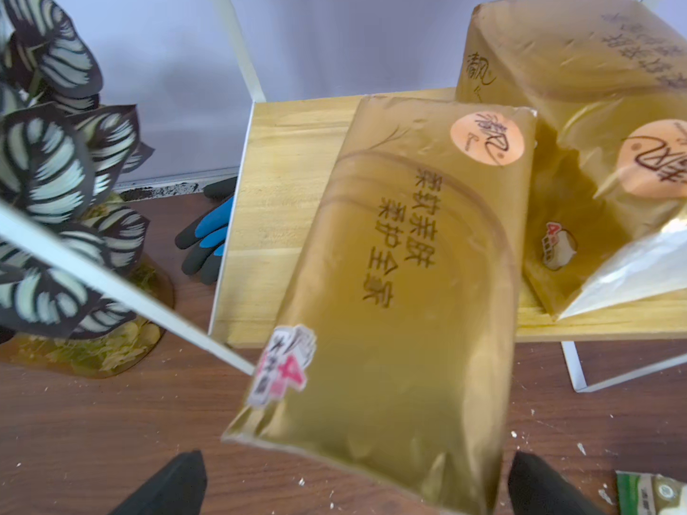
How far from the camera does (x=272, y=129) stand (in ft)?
0.841

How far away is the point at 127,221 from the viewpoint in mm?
232

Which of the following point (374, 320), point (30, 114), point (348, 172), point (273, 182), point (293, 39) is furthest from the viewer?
point (293, 39)

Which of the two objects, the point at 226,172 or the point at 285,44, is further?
the point at 226,172

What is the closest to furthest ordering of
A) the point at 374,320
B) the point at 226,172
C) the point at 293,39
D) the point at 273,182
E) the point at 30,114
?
the point at 374,320
the point at 30,114
the point at 273,182
the point at 293,39
the point at 226,172

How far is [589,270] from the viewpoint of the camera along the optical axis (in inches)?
5.13

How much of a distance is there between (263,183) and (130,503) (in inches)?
7.42

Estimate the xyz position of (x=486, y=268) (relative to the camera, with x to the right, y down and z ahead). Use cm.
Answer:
(4.5, 0.4, 9.9)

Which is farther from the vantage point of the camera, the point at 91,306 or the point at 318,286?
the point at 91,306

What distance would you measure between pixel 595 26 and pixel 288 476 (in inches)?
14.27

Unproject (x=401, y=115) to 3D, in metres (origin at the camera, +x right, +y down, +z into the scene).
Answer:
(0.025, -0.056, 0.139)

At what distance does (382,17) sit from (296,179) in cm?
24.2

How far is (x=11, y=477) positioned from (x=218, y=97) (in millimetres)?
435

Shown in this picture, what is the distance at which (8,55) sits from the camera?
0.196 metres

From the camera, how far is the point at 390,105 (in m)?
0.145

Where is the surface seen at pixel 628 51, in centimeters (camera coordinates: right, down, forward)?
(12.8, -8.7, 14.7)

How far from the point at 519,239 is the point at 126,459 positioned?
38.4 centimetres

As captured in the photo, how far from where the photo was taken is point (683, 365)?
29.4 cm

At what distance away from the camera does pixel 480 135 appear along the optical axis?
5.04 inches

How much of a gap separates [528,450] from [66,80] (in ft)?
1.460

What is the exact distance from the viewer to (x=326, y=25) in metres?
0.359

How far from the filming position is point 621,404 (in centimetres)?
28.4

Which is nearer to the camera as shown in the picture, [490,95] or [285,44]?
[490,95]
